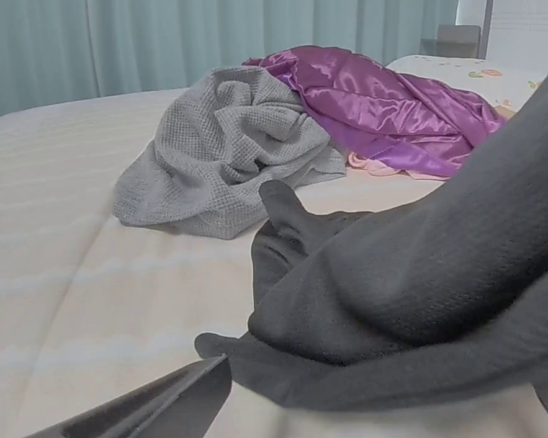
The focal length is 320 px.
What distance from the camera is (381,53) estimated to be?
1.377 m

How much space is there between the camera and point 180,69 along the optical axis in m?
1.403

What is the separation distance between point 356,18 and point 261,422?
5.064 ft

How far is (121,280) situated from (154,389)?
0.556 feet

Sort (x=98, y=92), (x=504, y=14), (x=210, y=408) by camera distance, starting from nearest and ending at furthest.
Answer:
(x=210, y=408) < (x=504, y=14) < (x=98, y=92)

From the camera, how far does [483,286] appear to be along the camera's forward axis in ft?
0.200

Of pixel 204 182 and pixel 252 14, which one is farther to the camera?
pixel 252 14

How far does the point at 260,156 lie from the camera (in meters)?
0.279

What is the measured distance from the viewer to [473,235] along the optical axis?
62 mm

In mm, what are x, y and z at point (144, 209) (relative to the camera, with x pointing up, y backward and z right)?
(8, -280, -110)

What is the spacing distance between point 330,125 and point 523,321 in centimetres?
31.4

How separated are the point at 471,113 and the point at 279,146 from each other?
22.4 cm

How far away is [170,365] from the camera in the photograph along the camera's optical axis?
0.544 ft

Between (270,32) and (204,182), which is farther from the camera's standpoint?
(270,32)

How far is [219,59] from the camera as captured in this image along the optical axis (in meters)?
1.379

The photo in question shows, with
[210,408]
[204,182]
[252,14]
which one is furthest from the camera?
[252,14]

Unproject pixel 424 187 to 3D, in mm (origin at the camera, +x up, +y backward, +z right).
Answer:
(33, -310, 155)

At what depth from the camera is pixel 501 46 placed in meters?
0.883

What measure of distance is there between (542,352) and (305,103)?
0.319 metres

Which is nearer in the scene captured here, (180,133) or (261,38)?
(180,133)

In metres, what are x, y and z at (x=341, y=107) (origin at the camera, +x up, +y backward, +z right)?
(0.122, -0.337, 0.069)

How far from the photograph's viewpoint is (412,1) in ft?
4.066

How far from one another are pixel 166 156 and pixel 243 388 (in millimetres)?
198
